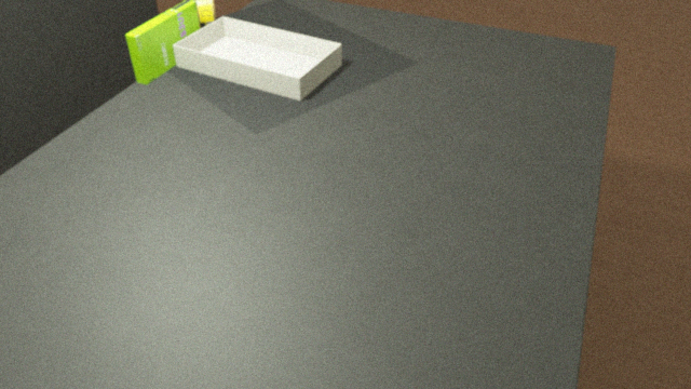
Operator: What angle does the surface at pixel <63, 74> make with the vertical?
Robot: 0°.
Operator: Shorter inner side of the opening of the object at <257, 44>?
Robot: 14 cm.
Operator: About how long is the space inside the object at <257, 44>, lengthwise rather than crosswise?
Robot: 26 cm.
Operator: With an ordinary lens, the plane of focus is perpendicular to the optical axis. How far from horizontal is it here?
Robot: 51°.
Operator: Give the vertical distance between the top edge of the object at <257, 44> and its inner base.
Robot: 4 cm.
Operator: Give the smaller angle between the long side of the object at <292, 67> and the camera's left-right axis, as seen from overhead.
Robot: 28°.
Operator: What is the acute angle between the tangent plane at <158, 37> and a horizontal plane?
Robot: 90°.
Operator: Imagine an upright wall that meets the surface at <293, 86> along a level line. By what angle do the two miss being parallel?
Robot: 0°.
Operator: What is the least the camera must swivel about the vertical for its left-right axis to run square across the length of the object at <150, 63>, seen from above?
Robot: 23°.
